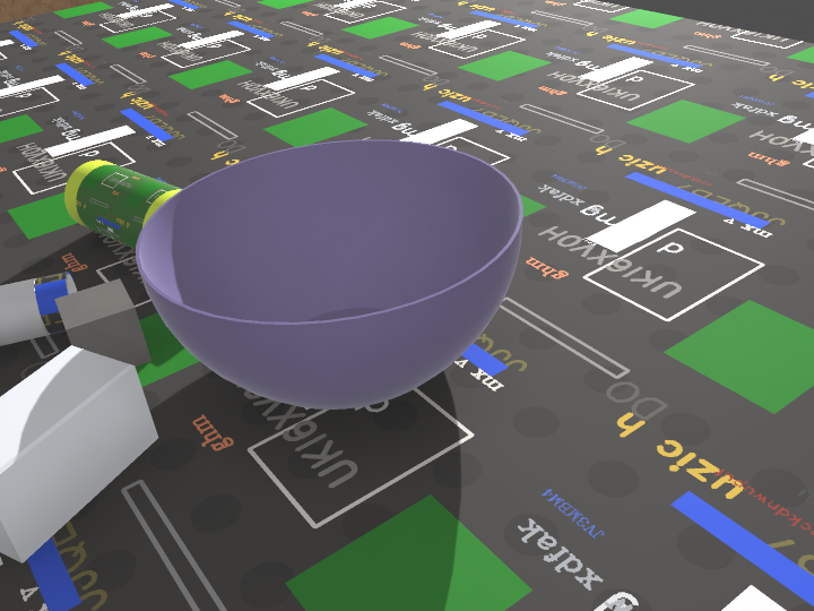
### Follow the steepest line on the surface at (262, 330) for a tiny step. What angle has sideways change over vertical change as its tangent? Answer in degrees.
2°

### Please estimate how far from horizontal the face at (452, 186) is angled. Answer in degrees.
80°

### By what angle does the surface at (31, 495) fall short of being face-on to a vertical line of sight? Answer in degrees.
90°

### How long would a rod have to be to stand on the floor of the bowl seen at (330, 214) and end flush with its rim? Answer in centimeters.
8.2 centimeters

